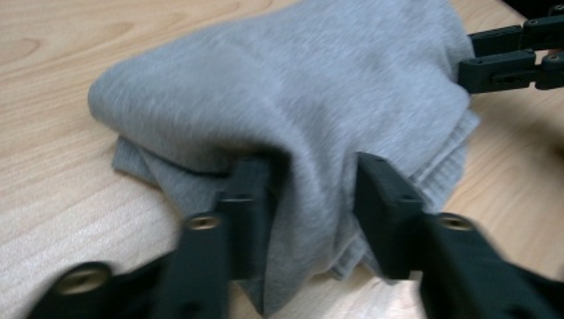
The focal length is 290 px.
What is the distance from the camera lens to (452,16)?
20.1 cm

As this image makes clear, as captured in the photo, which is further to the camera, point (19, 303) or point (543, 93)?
point (543, 93)

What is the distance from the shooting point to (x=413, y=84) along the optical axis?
0.545 feet

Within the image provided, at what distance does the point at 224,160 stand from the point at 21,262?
0.085m

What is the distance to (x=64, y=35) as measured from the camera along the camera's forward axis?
0.166 m

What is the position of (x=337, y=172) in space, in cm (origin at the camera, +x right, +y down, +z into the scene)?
(2.0, 0.4, 10.4)

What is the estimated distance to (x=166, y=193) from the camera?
0.113 m

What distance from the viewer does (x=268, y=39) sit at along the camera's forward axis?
159 millimetres

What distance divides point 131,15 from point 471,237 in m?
0.221

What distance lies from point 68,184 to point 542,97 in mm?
395

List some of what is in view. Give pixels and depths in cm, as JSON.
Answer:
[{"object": "cloth", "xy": [286, 87], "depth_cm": 13.0}]

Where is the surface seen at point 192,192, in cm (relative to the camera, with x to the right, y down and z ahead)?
(-3.5, 1.3, 11.2)

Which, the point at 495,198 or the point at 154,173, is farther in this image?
the point at 495,198

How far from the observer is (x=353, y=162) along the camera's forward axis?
11.2 centimetres

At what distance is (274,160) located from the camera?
97 millimetres

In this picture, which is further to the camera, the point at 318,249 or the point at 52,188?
the point at 52,188

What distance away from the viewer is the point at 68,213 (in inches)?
4.73

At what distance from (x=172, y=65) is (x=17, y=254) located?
0.308 feet
